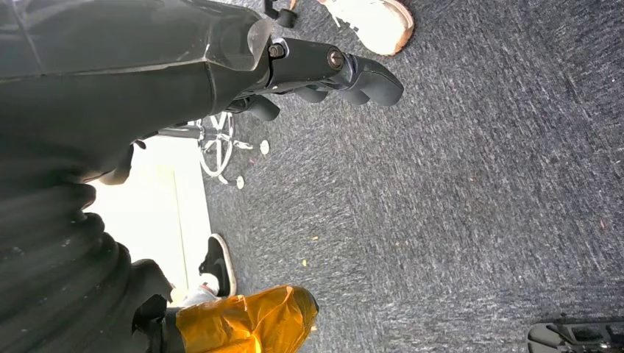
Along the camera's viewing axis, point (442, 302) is 58cm out.
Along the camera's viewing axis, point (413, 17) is 64cm out.
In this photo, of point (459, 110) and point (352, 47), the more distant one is point (352, 47).
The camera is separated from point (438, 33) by 60cm.
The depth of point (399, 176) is 65cm.
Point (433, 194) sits 60cm from the camera.
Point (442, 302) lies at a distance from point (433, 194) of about 20cm.
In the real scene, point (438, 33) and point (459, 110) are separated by 16cm, point to point.
